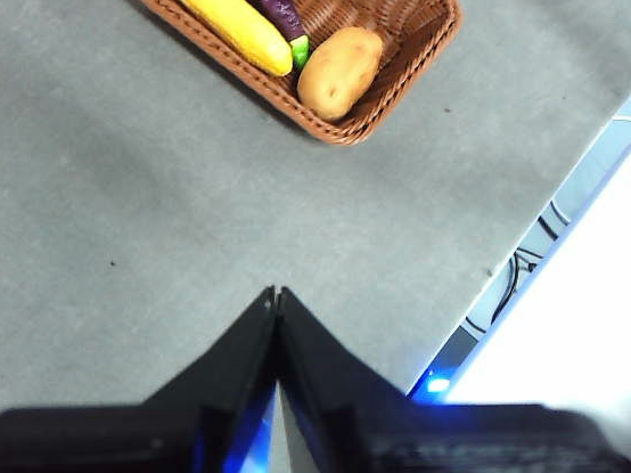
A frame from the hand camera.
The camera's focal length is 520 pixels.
Query: Would the tan potato at <338, 73> make it through a 4 cm-wide passage? Return a boolean.
Result: False
Query: Tell me how far it is between the yellow corn cob at <235, 19> and the basket at <404, 0>. Give it in centimetres. No need to be exact. Tell me briefly.
Result: ~17 cm
Query: How far away does the tan potato at <338, 73> sit from the point where this was shot, in centimetres? No need to be exact. Tell me briefly.
Result: About 46 cm.
Query: How much distance separates the camera from the basket at <404, 0>, in centimetres? No need to be exact. Tell me briefly.
Result: The camera is 50 cm from the basket at <404, 0>.
